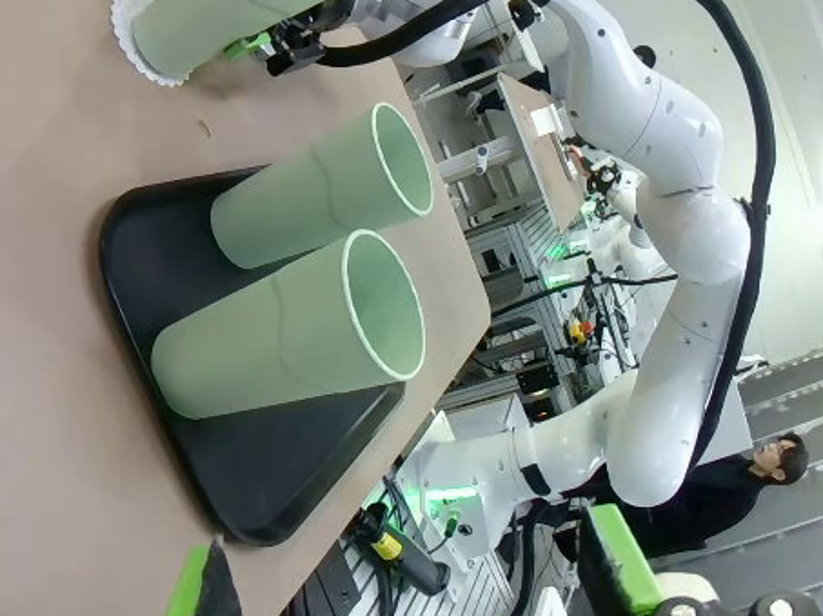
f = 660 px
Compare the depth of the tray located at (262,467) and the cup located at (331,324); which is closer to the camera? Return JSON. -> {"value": "cup"}
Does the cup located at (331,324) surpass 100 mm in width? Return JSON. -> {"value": false}
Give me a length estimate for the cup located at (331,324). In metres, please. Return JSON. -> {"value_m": 0.17}
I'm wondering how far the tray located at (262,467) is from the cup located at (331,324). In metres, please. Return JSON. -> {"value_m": 0.18}
